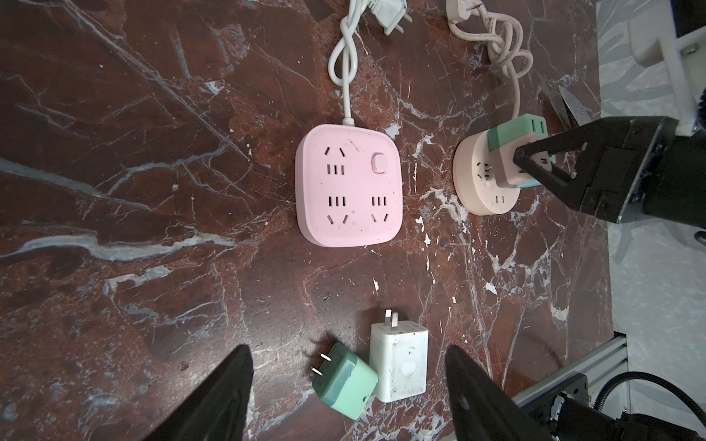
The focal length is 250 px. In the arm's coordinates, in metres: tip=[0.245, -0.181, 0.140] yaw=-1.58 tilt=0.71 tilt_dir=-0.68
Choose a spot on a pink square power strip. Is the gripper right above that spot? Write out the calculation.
Pink square power strip: pixel (346, 172)
Where the gripper would land: (275, 294)
Error right in the image ≈ 0.051 m
Error up in the image ≈ 0.097 m
Image right, in the arm's axes = (cos(yaw), sin(yaw)) = (cos(-1.58), sin(-1.58)) = (-0.009, -1.000)
Image up, in the arm's axes = (-sin(yaw), cos(yaw)) = (1.000, -0.009)
Move = error right × image right + error up × image up = 0.051 × (-0.009, -1.000) + 0.097 × (1.000, -0.009) = (0.097, -0.052) m
New position = tip + move = (0.245, -0.181) + (0.097, -0.052) = (0.342, -0.233) m
Distance to move = √(0.097² + (-0.052)²) = 0.110 m
Lined up (within 0.02 m)? 0.110 ≥ 0.02, so no
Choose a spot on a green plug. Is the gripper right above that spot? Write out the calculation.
Green plug: pixel (344, 380)
Where the gripper would land: (275, 294)
Error right in the image ≈ 0.053 m
Error up in the image ≈ -0.068 m
Image right, in the arm's axes = (cos(yaw), sin(yaw)) = (cos(-1.58), sin(-1.58)) = (-0.009, -1.000)
Image up, in the arm's axes = (-sin(yaw), cos(yaw)) = (1.000, -0.009)
Move = error right × image right + error up × image up = 0.053 × (-0.009, -1.000) + (-0.068) × (1.000, -0.009) = (-0.068, -0.052) m
New position = tip + move = (0.245, -0.181) + (-0.068, -0.052) = (0.177, -0.233) m
Distance to move = √((-0.068)² + (-0.052)²) = 0.086 m
Lined up (within 0.02 m)? 0.086 ≥ 0.02, so no
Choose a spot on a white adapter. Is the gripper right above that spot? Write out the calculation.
White adapter: pixel (398, 339)
Where the gripper would land: (275, 294)
Error right in the image ≈ 0.105 m
Error up in the image ≈ -0.044 m
Image right, in the arm's axes = (cos(yaw), sin(yaw)) = (cos(-1.58), sin(-1.58)) = (-0.009, -1.000)
Image up, in the arm's axes = (-sin(yaw), cos(yaw)) = (1.000, -0.009)
Move = error right × image right + error up × image up = 0.105 × (-0.009, -1.000) + (-0.044) × (1.000, -0.009) = (-0.045, -0.105) m
New position = tip + move = (0.245, -0.181) + (-0.045, -0.105) = (0.200, -0.286) m
Distance to move = √((-0.045)² + (-0.105)²) = 0.114 m
Lined up (within 0.02 m)? 0.114 ≥ 0.02, so no
